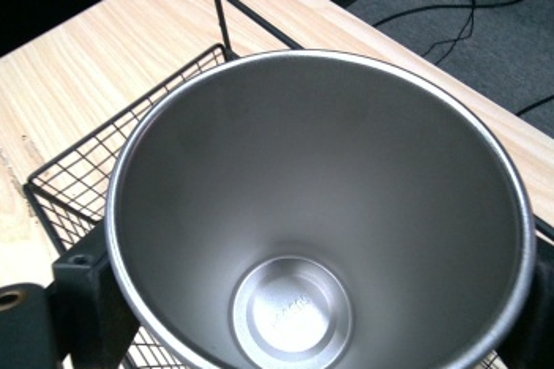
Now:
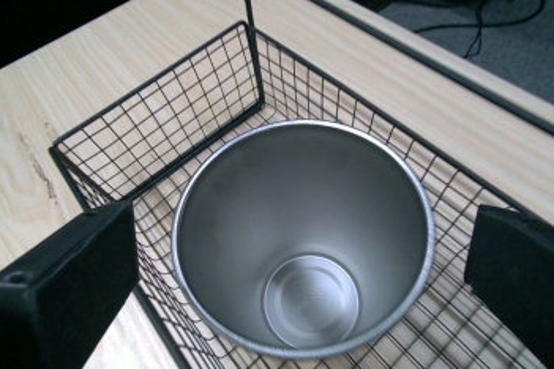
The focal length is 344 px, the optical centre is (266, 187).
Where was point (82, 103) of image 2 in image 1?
[60, 114]
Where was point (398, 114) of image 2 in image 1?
hidden
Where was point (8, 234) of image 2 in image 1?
out of view
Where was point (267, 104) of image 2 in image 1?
hidden
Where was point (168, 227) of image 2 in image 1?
hidden
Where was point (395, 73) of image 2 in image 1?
hidden
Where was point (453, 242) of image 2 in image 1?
hidden
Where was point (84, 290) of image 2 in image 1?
on the gripper
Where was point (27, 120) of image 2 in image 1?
[4, 132]
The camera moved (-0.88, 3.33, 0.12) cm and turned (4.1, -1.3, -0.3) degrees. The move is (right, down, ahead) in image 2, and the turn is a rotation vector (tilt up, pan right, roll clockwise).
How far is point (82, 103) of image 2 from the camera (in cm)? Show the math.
In image 1: (60, 114)
Lens distortion: small
Without the rotation = (60, 114) rotated by (-4.1, 1.3, 0.3) degrees = (73, 139)
Shift in y = 139 - 103 = 36 px
Pixels from centre = 139 - 187 = -48 px
Depth = (focal length · move down - pixels from centre · move ahead) / shift = (344 · 3.33 - (-48) · 0.12) / 36 = (1145.52 - (-5.76)) / 36 = 1151.28 / 36 = 32.0 cm
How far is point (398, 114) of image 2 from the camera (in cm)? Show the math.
In image 1: hidden, so can't triangulate
Estimated depth ≈ 27.2 cm
